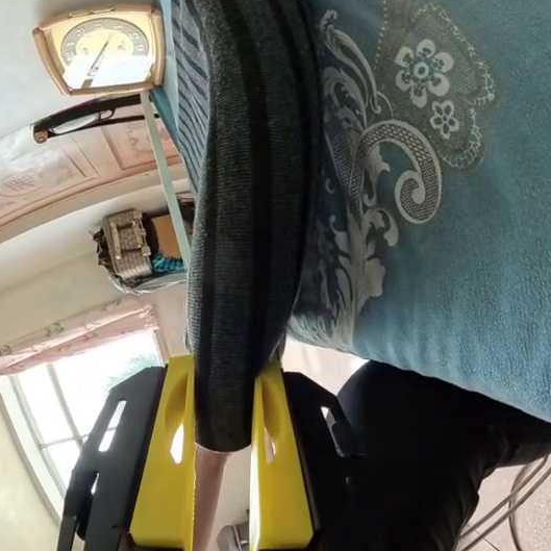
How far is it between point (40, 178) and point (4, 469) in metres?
3.676

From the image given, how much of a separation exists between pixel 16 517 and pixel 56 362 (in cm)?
226.3

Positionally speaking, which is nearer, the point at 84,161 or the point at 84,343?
the point at 84,161

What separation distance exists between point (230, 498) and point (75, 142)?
4.247 m

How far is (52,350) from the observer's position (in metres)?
2.831

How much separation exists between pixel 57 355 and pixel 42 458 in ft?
5.858

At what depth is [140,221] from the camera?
2.405 metres

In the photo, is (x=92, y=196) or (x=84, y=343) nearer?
(x=92, y=196)

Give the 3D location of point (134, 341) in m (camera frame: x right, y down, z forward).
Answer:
(-1.699, 0.731, 3.191)

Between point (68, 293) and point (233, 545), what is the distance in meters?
3.996

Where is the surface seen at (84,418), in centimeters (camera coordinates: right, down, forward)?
(-256.0, 178.7, 300.2)

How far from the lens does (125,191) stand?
214.3 centimetres

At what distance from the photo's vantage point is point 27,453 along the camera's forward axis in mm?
2501

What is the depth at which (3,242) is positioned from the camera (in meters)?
1.833

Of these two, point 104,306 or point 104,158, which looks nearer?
point 104,158

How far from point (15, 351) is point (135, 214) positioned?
244.2cm

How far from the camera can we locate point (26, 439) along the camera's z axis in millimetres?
2597

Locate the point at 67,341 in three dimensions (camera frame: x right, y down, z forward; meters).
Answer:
(-2.514, 0.653, 2.887)

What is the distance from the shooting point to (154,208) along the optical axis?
2636 millimetres

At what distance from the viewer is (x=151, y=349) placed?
3240 mm

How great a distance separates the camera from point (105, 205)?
2.170m
